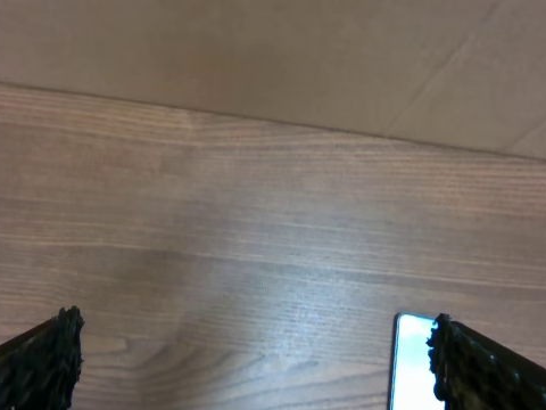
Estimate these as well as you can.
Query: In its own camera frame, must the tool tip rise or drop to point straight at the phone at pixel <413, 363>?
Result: down
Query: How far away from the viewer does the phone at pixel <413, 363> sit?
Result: approx. 36.6cm
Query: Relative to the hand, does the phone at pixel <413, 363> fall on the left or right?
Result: right
